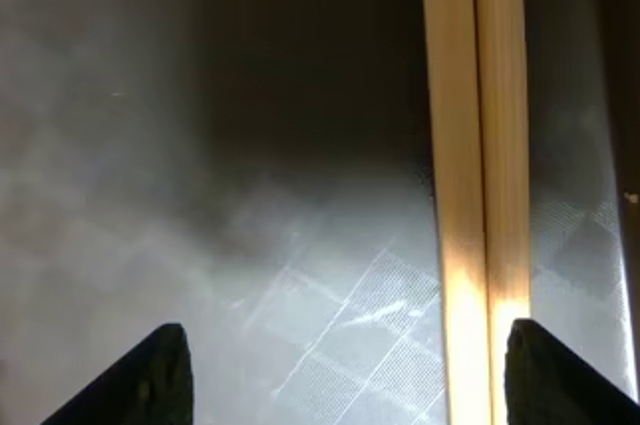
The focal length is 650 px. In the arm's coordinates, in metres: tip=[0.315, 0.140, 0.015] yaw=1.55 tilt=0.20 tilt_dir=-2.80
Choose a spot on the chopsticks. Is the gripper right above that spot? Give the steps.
Chopsticks: at (470, 86)
Spot straight below the gripper: (343, 301)
Gap right in the picture ≈ 0.019 m
Gap up in the picture ≈ 0.040 m
Picture right, in the arm's axes = (cos(yaw), sin(yaw)) = (cos(1.55), sin(1.55)) = (0.021, 1.000)
Picture up, in the arm's axes = (-sin(yaw), cos(yaw)) = (-1.000, 0.021)
Move = gap right · picture right + gap up · picture up = 0.019 · (0.021, 1.000) + 0.040 · (-1.000, 0.021) = (-0.040, 0.020) m
Target = tip + move = (0.315, 0.140) + (-0.040, 0.020) = (0.275, 0.160) m
Length of the move = √((-0.040)² + 0.020²) = 0.045 m
Lined up (within 0.02 m)? 0.045 ≥ 0.02, so no
